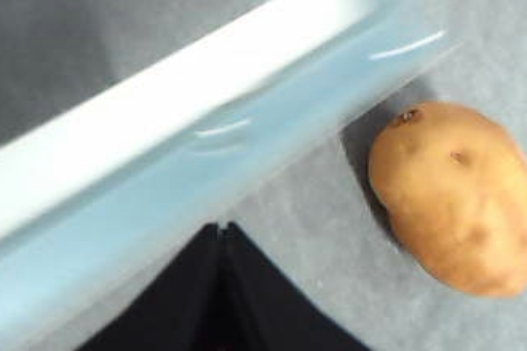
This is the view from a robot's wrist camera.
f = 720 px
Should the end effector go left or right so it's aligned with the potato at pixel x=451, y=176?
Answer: right
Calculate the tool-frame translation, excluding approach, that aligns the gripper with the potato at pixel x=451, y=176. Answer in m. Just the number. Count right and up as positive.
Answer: [0.091, -0.059]
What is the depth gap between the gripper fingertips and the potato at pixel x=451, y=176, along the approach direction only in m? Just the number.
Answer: 0.157
